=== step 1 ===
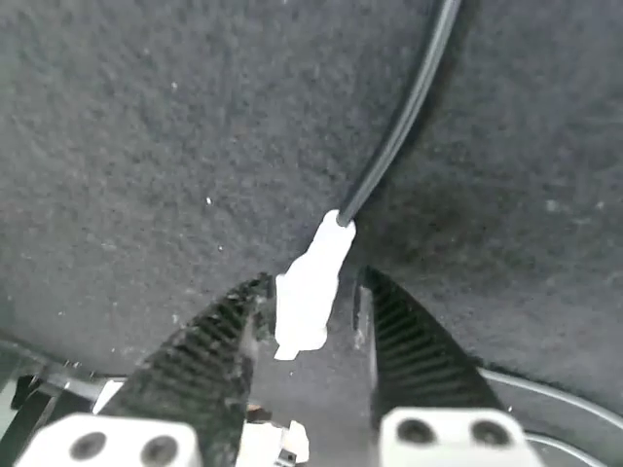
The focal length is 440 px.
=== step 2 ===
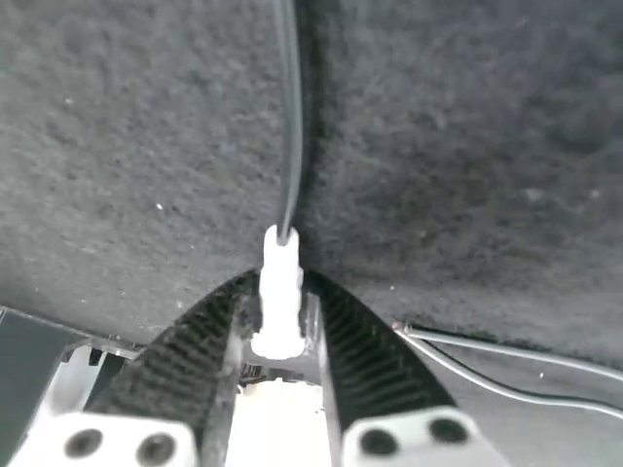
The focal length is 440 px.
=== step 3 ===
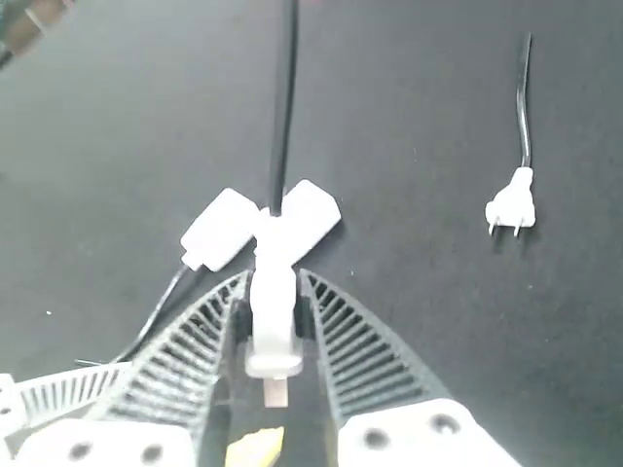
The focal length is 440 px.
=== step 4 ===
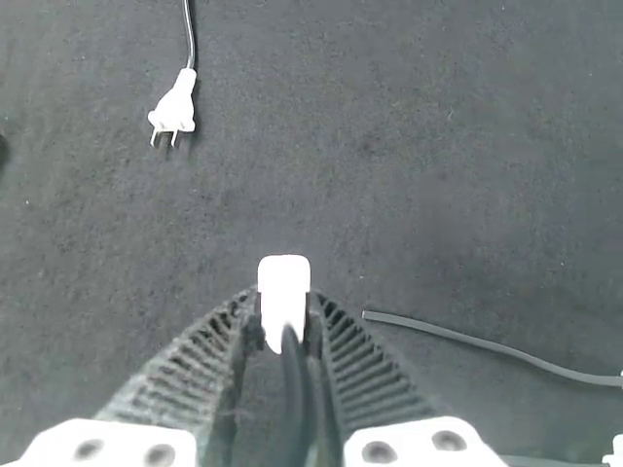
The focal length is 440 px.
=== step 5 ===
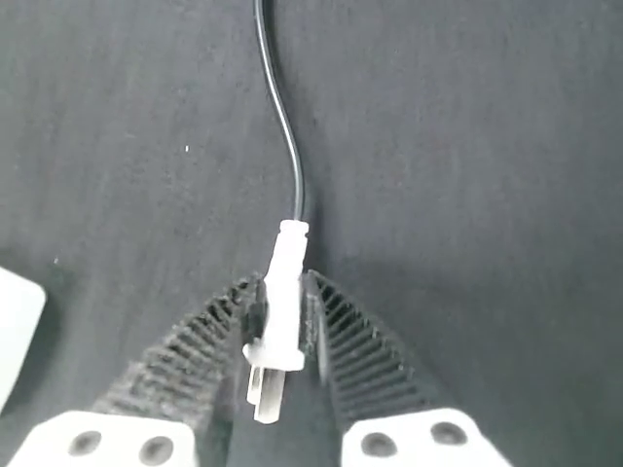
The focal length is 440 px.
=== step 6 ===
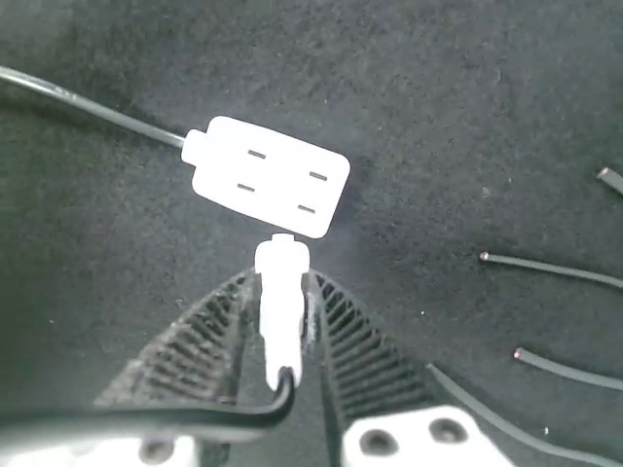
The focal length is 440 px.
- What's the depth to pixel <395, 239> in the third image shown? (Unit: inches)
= 10.3
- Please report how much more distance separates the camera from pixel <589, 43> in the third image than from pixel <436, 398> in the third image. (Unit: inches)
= 8.3
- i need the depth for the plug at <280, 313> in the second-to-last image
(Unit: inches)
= 4.8
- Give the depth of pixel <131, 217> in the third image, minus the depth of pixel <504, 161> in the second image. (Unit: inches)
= 10.7
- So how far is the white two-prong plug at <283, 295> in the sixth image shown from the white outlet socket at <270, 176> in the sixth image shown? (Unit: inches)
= 1.8
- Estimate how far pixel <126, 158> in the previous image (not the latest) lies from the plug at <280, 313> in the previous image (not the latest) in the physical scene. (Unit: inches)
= 2.9
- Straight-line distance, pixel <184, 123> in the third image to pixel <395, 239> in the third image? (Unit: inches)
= 8.8
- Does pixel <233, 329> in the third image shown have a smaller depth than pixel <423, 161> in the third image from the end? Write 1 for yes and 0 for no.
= 1
